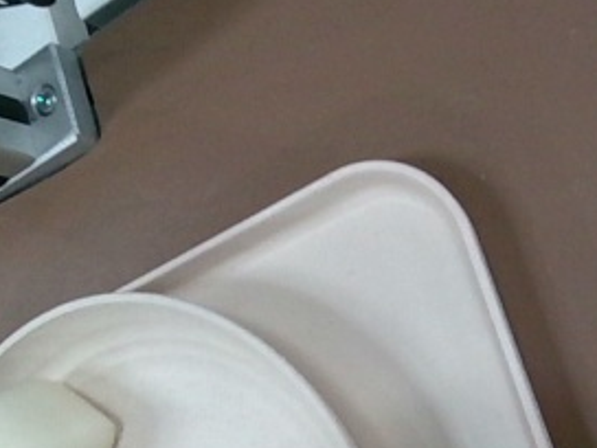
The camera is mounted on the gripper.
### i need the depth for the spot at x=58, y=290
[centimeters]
About 34cm

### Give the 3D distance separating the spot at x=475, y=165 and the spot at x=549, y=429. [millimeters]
About 79mm

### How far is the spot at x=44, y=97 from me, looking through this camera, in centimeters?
About 34cm

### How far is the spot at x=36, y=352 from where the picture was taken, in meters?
About 0.30m

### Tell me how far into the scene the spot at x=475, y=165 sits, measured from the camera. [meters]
About 0.25m

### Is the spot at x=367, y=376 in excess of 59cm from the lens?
No

